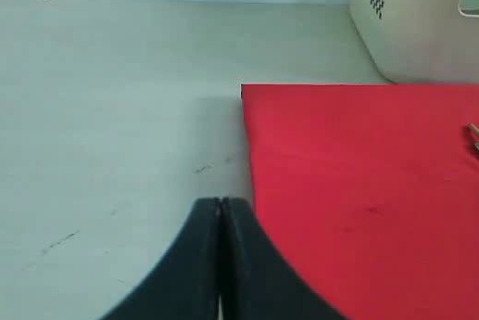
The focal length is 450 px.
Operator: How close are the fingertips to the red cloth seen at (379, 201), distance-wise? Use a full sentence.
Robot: Distance from the claw tips to the red cloth is estimated at 25.4 centimetres.
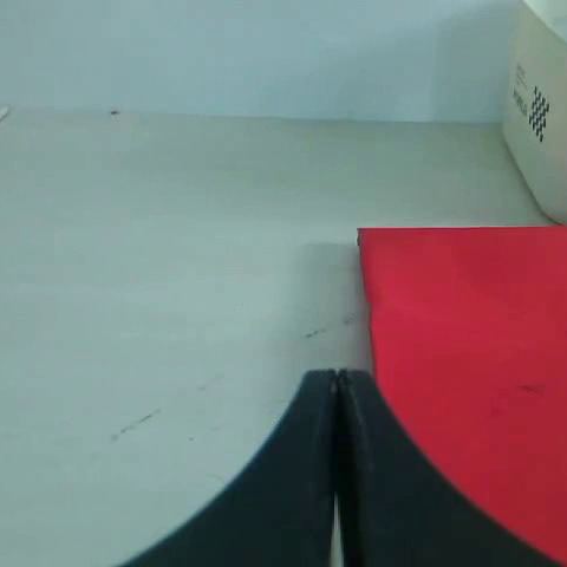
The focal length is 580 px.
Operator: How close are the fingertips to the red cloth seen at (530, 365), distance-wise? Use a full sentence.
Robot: Distance from the claw tips to the red cloth is estimated at 25.7 centimetres.
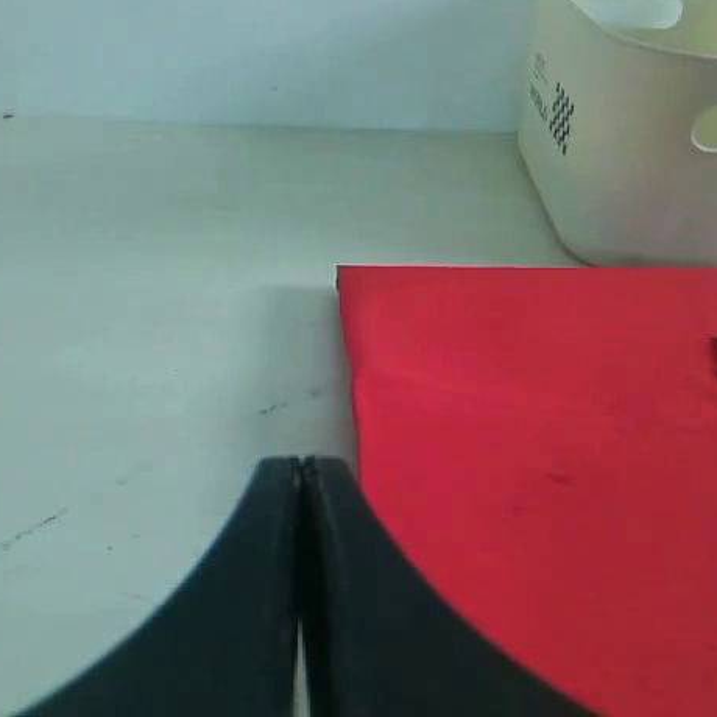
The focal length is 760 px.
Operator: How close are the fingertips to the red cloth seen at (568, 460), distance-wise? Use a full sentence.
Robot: Distance from the claw tips to the red cloth is estimated at 25.5 centimetres.
